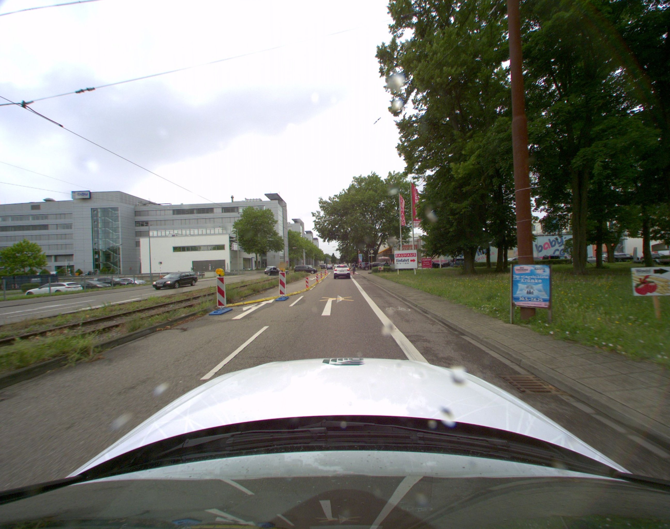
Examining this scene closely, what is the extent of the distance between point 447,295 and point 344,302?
3867 mm

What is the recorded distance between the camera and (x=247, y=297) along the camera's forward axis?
12.9 meters

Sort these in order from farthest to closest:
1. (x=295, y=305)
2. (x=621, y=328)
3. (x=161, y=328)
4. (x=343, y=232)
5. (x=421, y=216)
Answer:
(x=343, y=232)
(x=421, y=216)
(x=295, y=305)
(x=161, y=328)
(x=621, y=328)

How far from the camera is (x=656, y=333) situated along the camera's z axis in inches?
153

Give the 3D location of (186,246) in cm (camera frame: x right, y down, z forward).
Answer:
(-3981, -423, 6527)

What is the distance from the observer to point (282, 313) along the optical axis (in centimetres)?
808

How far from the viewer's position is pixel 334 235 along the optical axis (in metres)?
54.5

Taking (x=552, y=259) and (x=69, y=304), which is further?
(x=552, y=259)

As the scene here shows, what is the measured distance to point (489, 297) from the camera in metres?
7.49

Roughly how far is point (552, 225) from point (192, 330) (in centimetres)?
2198

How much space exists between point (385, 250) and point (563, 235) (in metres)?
56.1

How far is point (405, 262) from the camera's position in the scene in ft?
91.1

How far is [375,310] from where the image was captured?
8.22 metres

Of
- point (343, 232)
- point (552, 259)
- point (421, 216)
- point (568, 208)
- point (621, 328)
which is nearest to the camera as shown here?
point (621, 328)

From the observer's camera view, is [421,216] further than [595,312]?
Yes

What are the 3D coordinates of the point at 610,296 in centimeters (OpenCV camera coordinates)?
(771, 93, 713)

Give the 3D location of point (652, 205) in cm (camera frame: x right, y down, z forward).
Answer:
(2179, -397, 1748)

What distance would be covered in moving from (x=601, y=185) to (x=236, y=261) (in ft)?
230

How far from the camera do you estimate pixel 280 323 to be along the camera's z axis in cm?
676

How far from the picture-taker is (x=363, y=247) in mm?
57979

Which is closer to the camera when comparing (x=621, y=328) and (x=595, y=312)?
(x=621, y=328)

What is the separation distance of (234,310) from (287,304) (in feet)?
7.56

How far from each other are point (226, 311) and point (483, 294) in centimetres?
853
